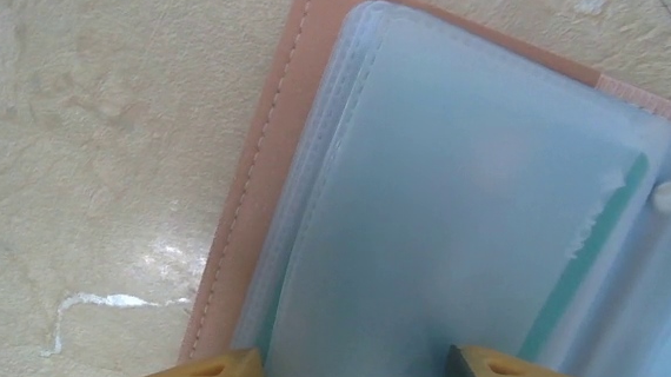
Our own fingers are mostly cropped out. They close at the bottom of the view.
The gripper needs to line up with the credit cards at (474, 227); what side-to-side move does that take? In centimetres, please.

2.1 to the right

